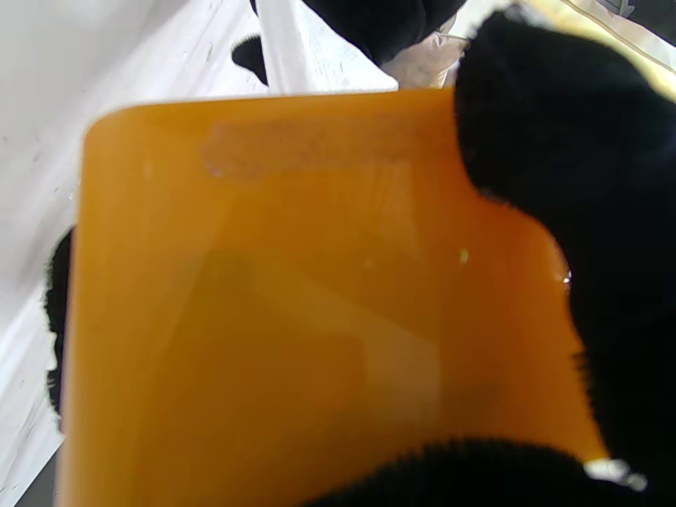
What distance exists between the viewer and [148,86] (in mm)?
216

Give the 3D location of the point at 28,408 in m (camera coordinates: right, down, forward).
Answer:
(-0.254, 0.127, 0.302)

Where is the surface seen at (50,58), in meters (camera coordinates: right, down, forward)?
(-0.117, -0.079, 0.150)

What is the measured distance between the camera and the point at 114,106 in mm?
200

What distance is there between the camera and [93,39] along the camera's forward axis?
164 mm

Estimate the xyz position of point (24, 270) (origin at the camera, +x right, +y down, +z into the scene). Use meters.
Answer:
(-0.175, 0.009, 0.207)

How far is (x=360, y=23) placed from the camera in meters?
0.166

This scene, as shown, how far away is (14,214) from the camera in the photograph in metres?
0.178

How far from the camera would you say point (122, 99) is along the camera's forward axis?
0.664 ft

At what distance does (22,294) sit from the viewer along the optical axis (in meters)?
0.216

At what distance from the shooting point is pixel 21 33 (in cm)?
13.4

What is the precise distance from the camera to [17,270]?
0.201m
